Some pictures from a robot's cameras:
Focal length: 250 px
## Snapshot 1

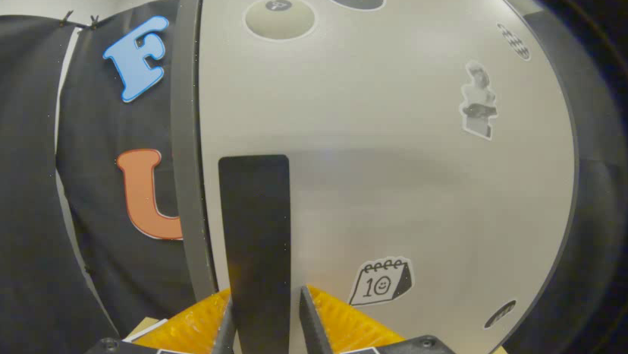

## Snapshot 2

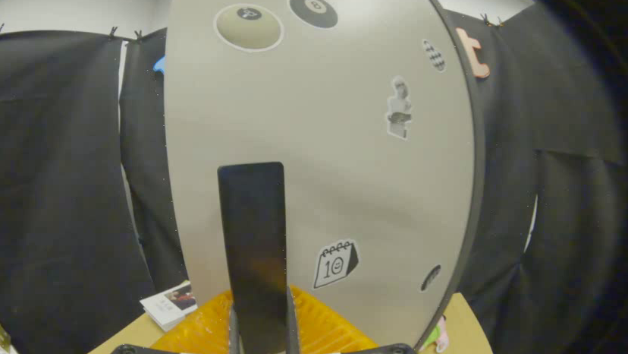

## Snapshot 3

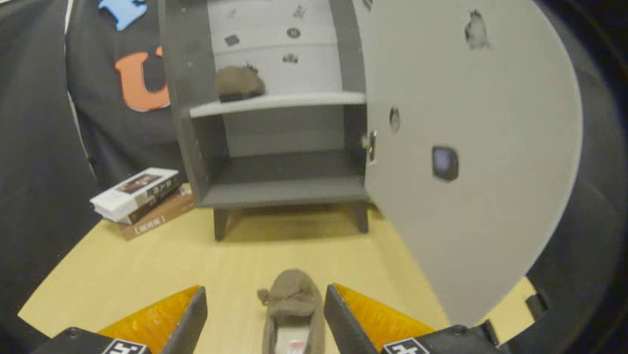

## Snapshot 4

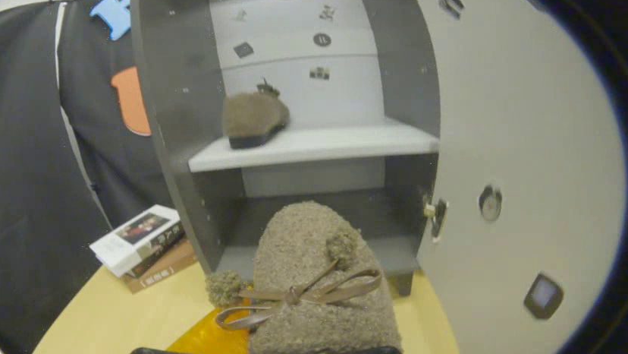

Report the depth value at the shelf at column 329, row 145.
11.8 in.

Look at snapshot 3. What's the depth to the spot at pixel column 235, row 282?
15.2 in.

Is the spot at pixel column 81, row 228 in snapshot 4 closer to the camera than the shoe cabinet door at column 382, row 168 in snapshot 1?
No.

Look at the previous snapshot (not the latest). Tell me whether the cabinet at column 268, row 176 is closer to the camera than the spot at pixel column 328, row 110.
Yes.

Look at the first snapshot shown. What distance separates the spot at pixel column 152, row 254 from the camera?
21.7 in.

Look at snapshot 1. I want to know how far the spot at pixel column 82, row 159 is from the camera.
20.5 in.

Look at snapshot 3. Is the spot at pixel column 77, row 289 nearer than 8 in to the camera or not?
No.

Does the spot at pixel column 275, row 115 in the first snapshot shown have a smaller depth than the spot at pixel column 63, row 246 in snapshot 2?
Yes.

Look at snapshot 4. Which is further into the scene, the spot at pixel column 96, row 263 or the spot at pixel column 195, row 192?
The spot at pixel column 96, row 263.

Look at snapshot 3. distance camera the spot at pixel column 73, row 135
25.8 in.

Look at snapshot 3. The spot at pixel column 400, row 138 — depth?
12.4 in.

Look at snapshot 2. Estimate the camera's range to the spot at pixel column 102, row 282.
24.9 in.

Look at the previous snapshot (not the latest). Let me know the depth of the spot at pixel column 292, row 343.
10.0 in.

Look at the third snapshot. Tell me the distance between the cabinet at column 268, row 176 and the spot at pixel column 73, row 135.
35.6 in.

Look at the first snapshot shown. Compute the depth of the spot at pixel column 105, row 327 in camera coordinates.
20.0 in.

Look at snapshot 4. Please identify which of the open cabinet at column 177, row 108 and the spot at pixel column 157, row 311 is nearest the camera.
The open cabinet at column 177, row 108.

